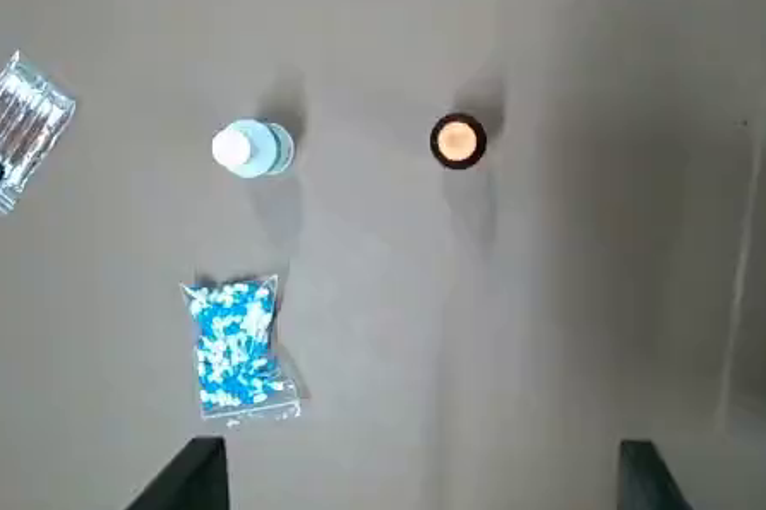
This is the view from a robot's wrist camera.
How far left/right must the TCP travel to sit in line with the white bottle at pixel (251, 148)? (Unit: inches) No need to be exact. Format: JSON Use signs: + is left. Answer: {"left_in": 6}
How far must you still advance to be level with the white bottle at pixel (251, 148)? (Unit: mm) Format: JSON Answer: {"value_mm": 363}
